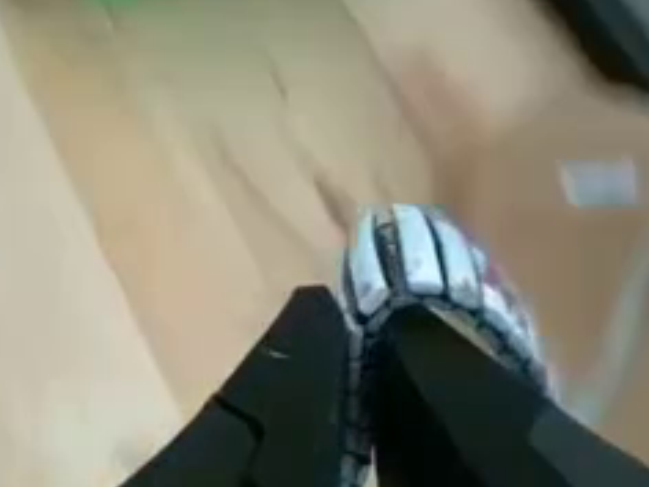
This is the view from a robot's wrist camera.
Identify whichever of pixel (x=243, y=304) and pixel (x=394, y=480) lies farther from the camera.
Pixel (x=243, y=304) lies farther out.
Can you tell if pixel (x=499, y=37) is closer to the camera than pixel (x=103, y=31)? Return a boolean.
False
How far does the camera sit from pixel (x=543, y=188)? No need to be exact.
Its depth is about 12 inches.
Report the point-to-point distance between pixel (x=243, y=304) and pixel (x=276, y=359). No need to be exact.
Looks like 8 inches.
